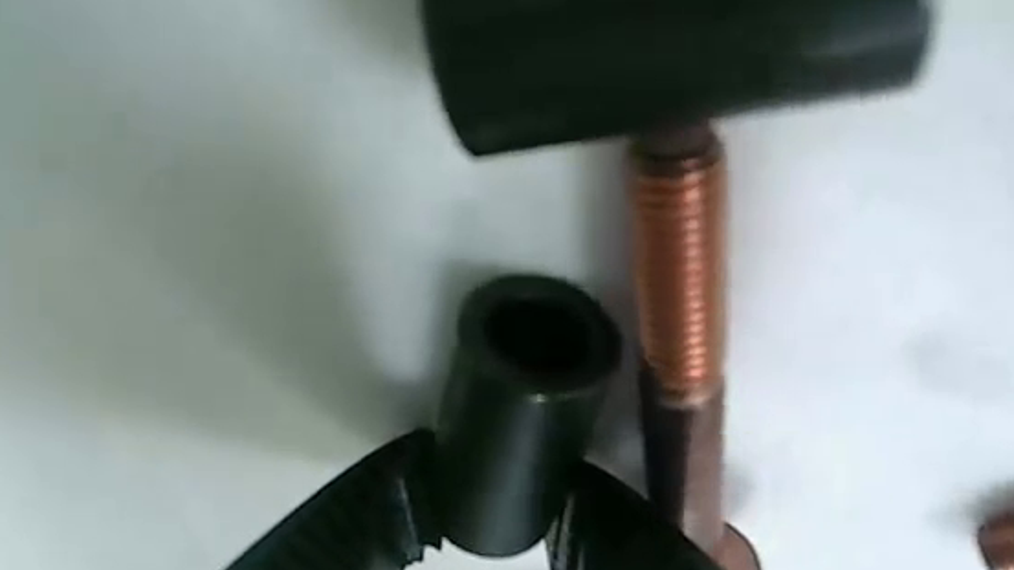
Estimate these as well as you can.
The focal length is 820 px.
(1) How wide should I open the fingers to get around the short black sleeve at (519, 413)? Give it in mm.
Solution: roughly 19 millimetres
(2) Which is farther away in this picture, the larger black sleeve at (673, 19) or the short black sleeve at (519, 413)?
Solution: the short black sleeve
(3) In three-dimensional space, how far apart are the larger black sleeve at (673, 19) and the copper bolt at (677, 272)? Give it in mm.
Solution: roughly 28 millimetres
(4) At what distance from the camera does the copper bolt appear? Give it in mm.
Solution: roughly 88 millimetres
